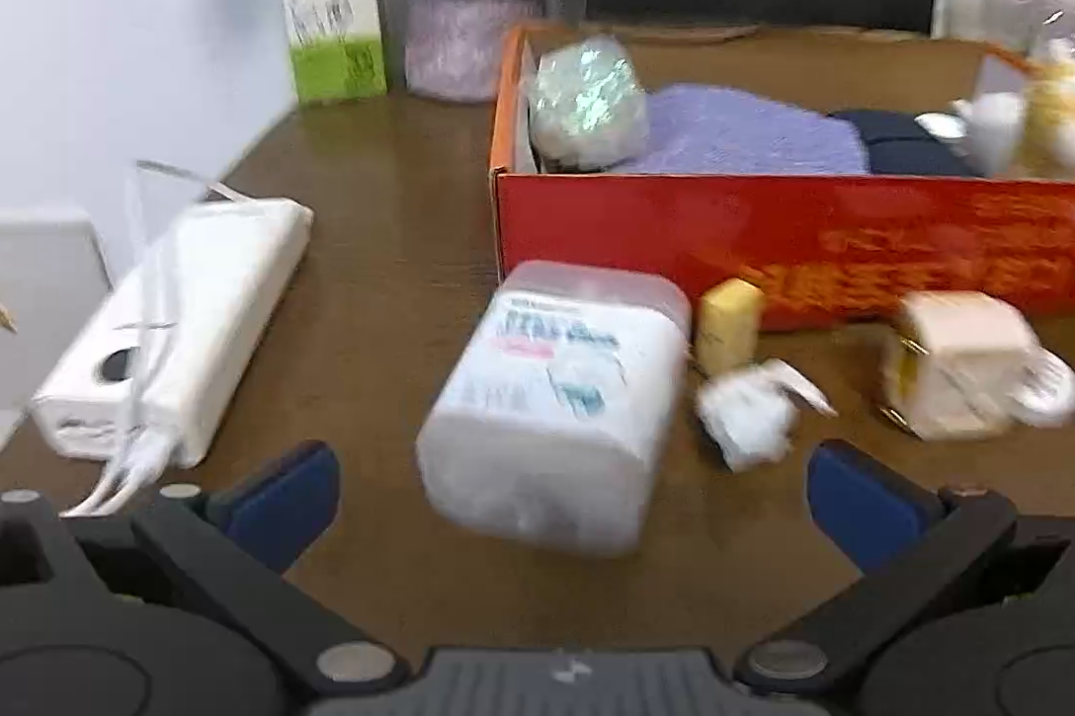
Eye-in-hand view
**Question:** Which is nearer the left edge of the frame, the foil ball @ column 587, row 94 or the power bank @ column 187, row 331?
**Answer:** The power bank.

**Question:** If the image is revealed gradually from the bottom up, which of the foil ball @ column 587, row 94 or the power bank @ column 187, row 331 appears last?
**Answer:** The foil ball.

